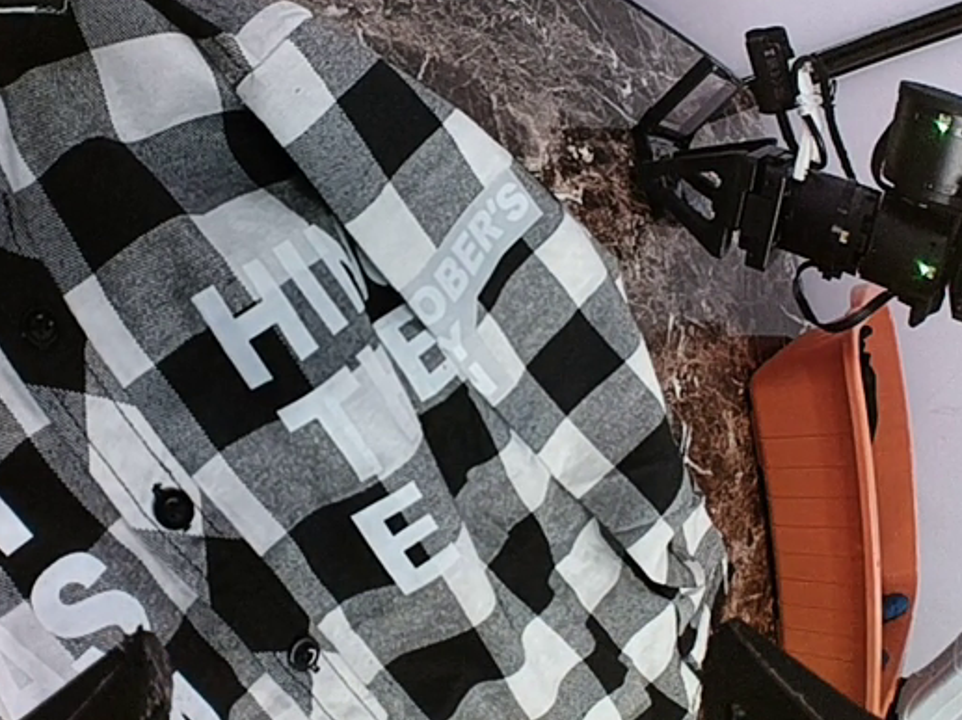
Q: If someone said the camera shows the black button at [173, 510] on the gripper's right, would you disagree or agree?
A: disagree
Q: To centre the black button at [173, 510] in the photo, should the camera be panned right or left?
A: left
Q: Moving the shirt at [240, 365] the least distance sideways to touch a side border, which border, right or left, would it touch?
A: left
